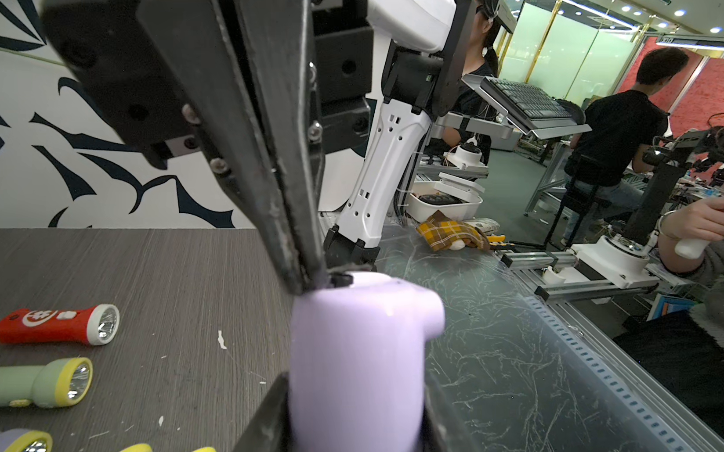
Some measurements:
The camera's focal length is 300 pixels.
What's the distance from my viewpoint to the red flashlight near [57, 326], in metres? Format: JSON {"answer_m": 0.352}
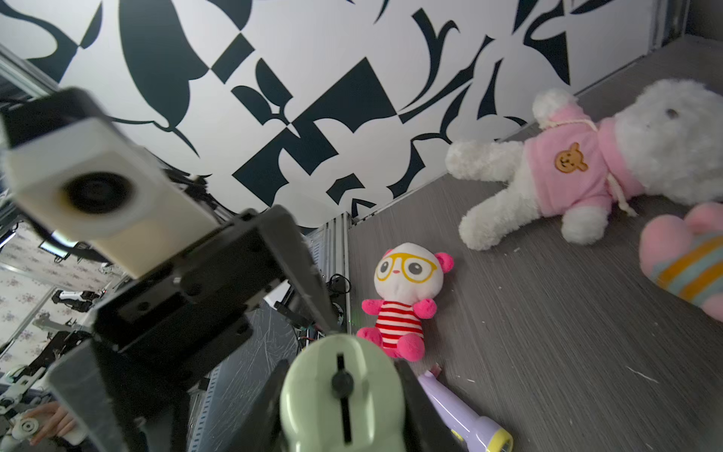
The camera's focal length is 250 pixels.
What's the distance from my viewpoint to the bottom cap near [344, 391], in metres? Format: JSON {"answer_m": 0.071}
